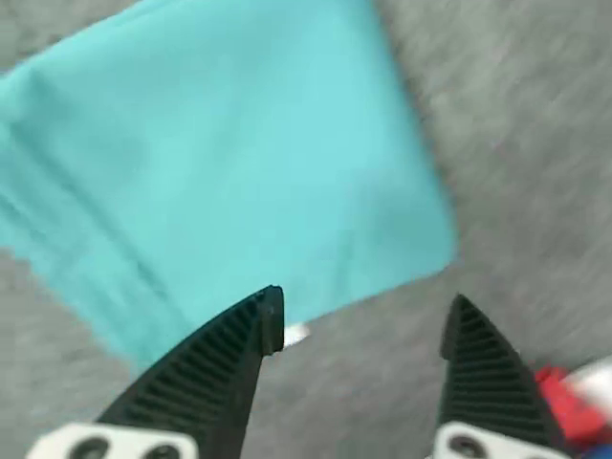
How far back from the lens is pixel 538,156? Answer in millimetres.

About 205 millimeters.

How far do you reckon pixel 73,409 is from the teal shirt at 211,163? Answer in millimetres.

About 150 millimeters.

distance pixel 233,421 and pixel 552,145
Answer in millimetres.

About 189 millimeters.

